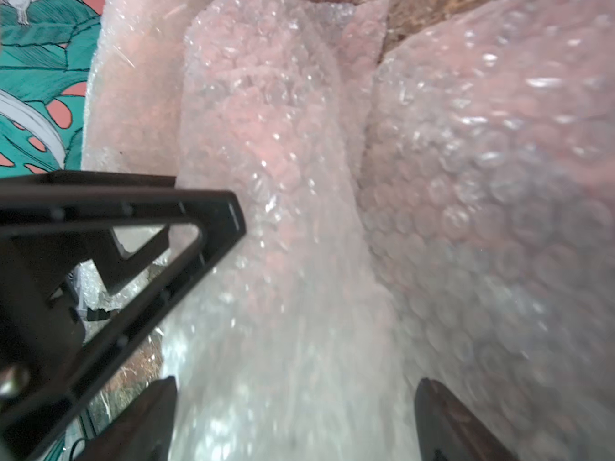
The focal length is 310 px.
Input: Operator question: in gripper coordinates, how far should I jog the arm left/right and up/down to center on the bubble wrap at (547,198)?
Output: Right: 8 centimetres; up: 5 centimetres
